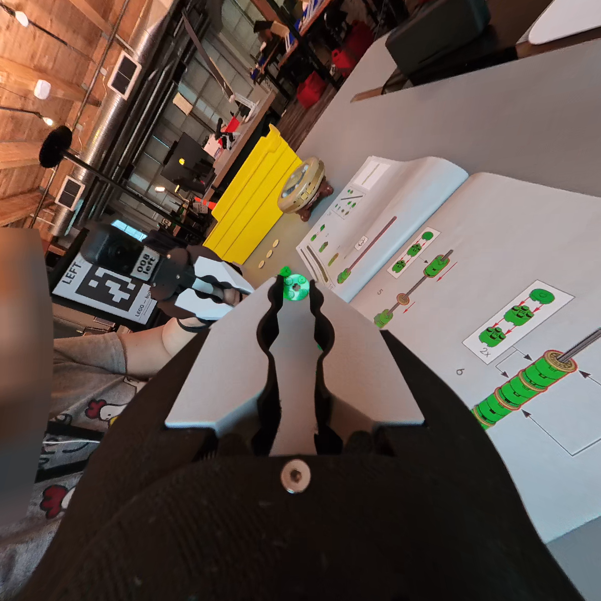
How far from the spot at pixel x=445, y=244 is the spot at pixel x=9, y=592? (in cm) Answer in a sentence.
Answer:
The distance separating the spot at pixel x=9, y=592 and the spot at pixel x=445, y=244 is roughly 50.1 cm.
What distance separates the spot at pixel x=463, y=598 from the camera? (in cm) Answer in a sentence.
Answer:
The spot at pixel x=463, y=598 appears at a camera distance of 3.7 cm.
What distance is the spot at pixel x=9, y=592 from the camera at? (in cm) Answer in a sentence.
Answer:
The z-distance from the camera to the spot at pixel x=9, y=592 is 23.4 cm.
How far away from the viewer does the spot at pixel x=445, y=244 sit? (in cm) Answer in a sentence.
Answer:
Looking through the camera, the spot at pixel x=445, y=244 is about 20.4 cm away.
